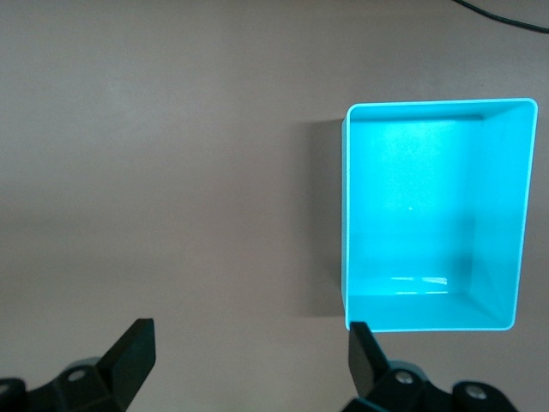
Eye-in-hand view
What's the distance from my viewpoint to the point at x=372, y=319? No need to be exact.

roughly 500 mm

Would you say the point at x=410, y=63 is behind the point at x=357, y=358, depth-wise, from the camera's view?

yes

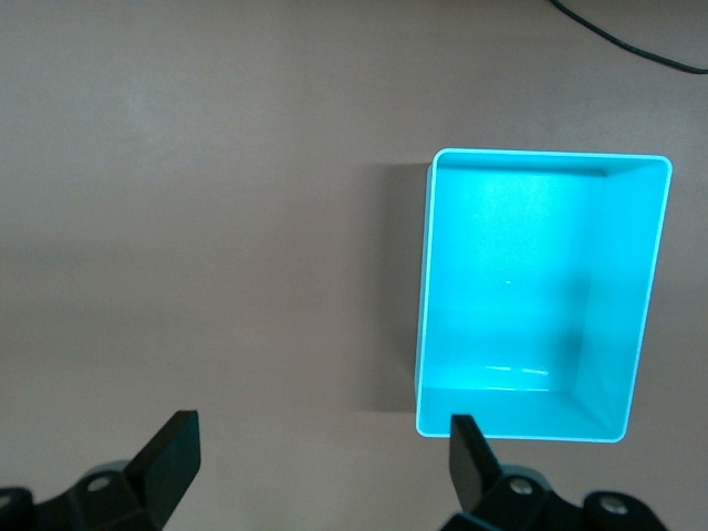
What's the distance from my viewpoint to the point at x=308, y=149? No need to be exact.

roughly 526 mm

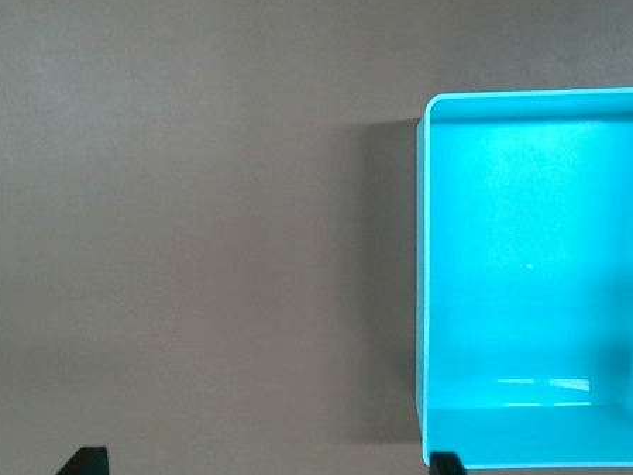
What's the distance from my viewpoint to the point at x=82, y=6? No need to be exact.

roughly 526 mm

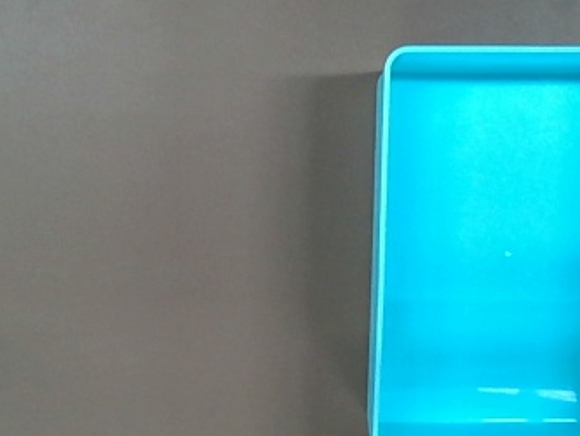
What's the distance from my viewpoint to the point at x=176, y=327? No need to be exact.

roughly 571 mm

